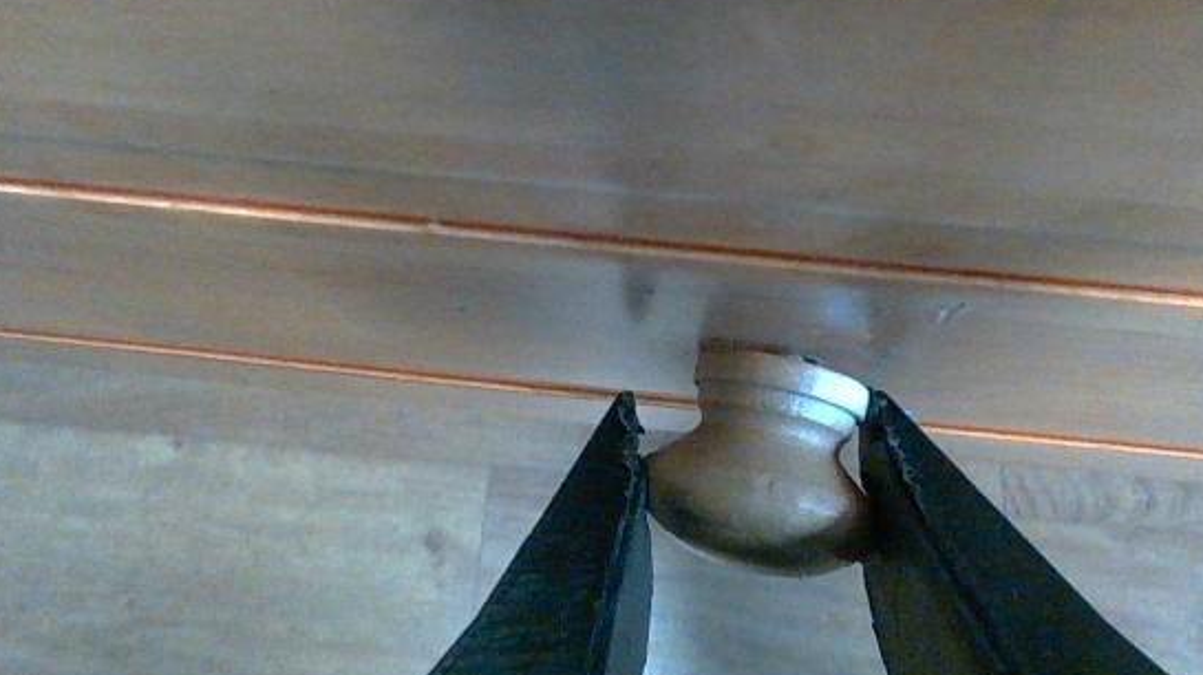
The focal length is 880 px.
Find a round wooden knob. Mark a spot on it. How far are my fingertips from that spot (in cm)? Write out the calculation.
Where the fingertips would meet: pixel (728, 421), depth ≈ 10.0 cm
Round wooden knob: pixel (753, 488), depth ≈ 8.4 cm
Ahead = object depth − fingertip depth = 8.4 − 10.0 = -1.6 cm
Right of the fingertips ≈ 0.1 cm
Down from the fingertips ≈ 0.3 cm
Total distance = √(ahead² + right² + down²) = √((-1.6)² + 0.1² + 0.3²) = 1.6 cm
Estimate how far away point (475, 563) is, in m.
0.39
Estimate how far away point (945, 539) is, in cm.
7.3
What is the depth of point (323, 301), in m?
0.09
